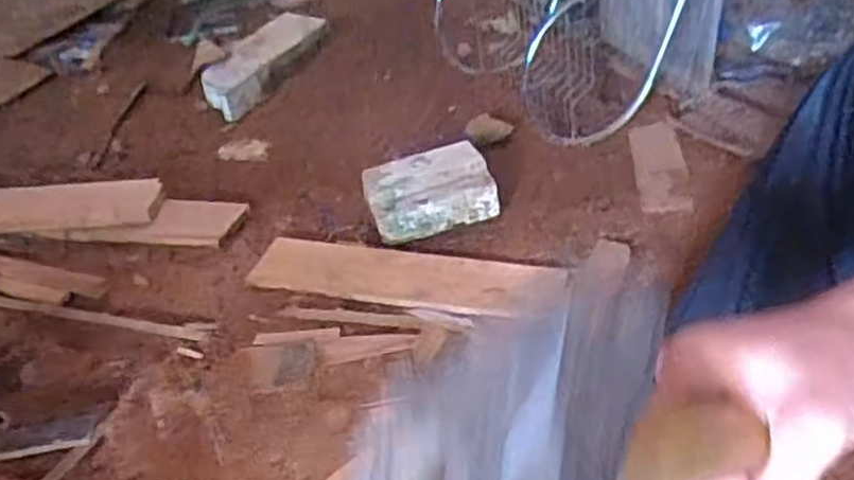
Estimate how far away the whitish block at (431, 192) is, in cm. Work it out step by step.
Endpoints: (370, 211), (493, 176)
Real span ~ 17.8 cm
Span in the image = sqrt((493 - 370)**2 + (211 - 176)**2) = 128 px
Focal length ~ 780 px
Depth = focal length * real span / span in the image = 780 * 17.8 / 128 = 108.5 cm
